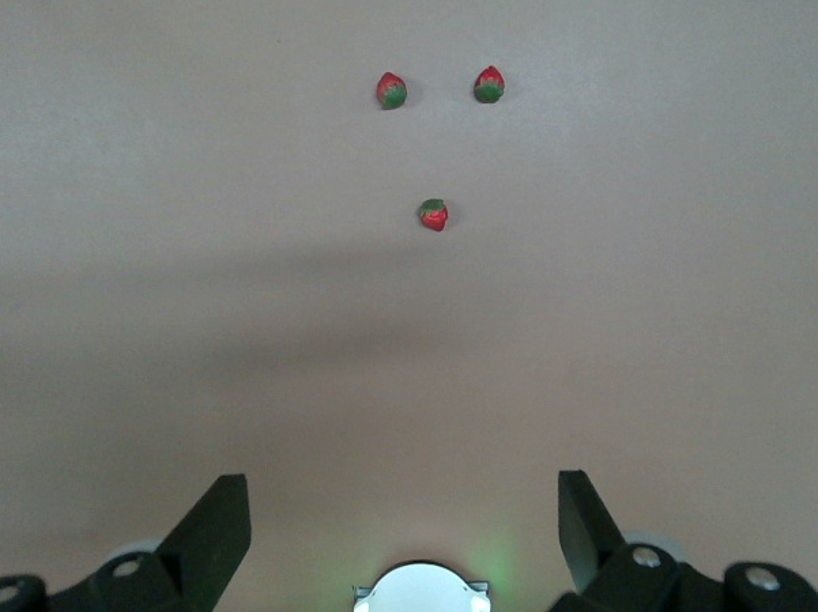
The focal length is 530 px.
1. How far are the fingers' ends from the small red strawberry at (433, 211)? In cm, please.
About 44.9 cm.
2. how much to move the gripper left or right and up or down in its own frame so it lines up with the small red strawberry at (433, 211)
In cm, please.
0.9 cm right, then 9.5 cm up.
